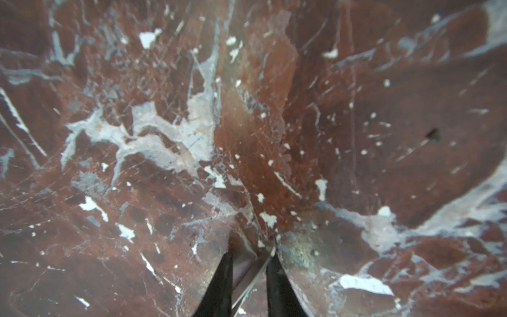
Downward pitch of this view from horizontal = 69 degrees
